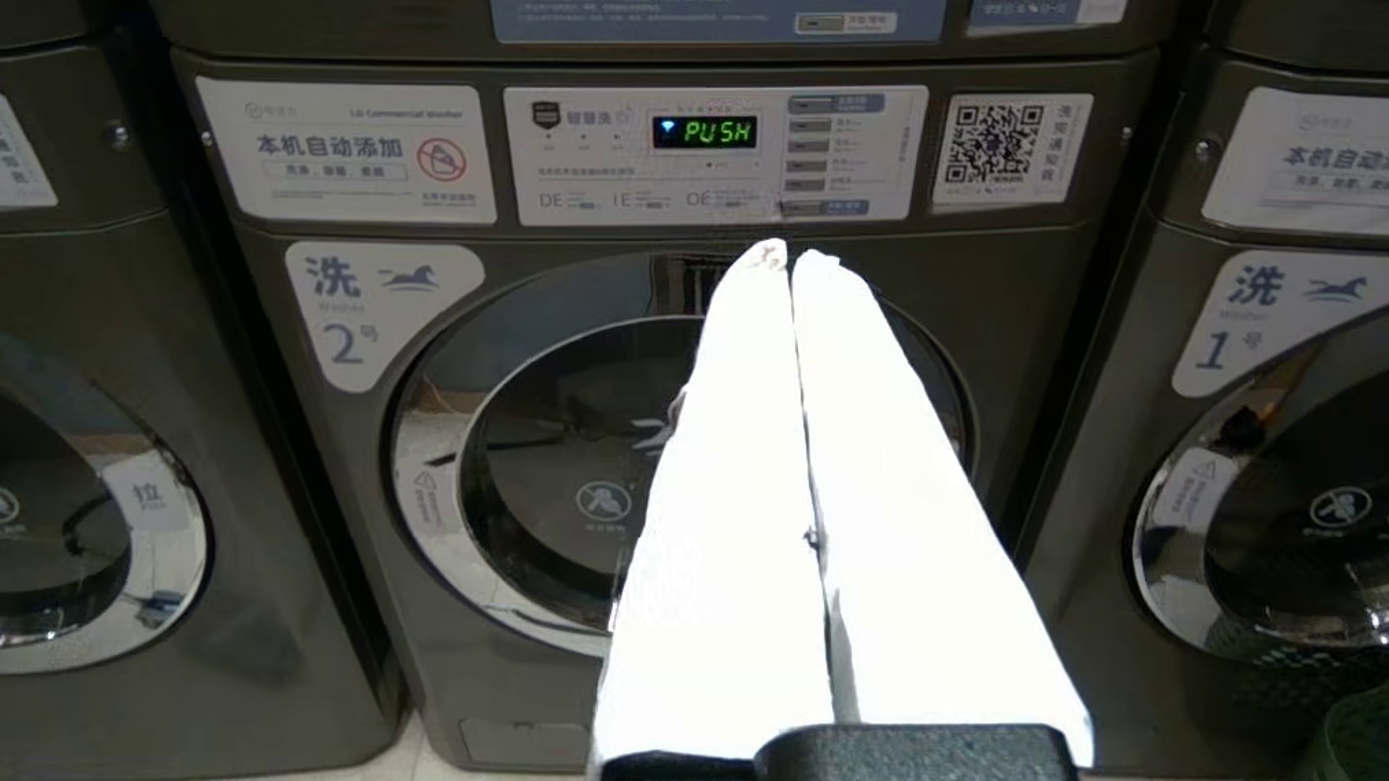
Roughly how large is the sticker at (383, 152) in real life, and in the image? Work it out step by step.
True span: about 18.1 cm
Opposite edges: (219, 147), (486, 156)
Span in pixels = sqrt((486 - 219)^2 + (156 - 147)^2) = 267 px
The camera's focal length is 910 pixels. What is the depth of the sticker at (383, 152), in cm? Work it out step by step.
Depth = focal length * true span / span in pixels = 910 * 18.1 / 267 = 61.7 cm
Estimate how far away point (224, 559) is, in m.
0.908
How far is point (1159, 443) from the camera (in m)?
0.813
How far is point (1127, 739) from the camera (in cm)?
114.5
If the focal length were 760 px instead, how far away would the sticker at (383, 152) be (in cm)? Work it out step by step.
Depth = focal length * true span / span in pixels = 760 * 18.1 / 267 = 51.5 cm
